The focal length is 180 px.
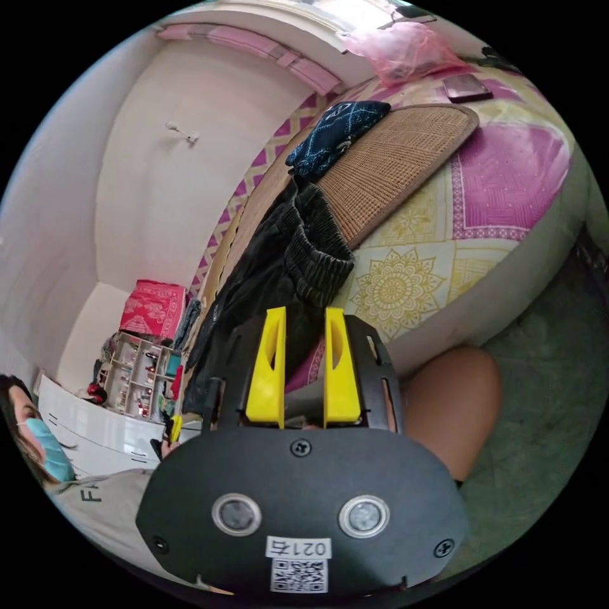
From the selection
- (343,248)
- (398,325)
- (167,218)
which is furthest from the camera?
(167,218)

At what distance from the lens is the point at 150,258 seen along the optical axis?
7.493 ft

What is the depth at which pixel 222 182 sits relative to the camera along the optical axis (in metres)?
1.74

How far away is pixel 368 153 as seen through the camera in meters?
0.27

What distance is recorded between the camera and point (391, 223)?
0.725 feet

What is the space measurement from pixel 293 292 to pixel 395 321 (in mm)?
161

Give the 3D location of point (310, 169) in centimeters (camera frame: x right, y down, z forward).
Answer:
(0.7, -35.1, 37.5)

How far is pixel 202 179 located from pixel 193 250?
3.676 feet

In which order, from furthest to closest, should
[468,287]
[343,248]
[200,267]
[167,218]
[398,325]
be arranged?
[200,267]
[167,218]
[343,248]
[398,325]
[468,287]

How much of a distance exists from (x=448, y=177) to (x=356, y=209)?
0.15m

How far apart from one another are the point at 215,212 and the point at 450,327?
2659mm

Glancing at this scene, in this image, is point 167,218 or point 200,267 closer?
point 167,218

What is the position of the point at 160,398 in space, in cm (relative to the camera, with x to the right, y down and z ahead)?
(-251.1, 150.4, 228.1)

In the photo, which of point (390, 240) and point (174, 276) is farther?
point (174, 276)

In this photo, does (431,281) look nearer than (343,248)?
Yes

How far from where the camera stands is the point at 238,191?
1853mm

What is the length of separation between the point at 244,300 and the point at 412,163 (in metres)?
0.44

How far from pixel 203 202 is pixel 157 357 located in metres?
2.62

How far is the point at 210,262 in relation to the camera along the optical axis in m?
2.57

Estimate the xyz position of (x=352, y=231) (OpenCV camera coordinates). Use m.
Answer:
(0.070, -0.123, 0.262)

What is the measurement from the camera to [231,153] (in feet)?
4.91

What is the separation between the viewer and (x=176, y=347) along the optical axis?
3.573ft

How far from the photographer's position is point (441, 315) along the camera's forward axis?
0.16m
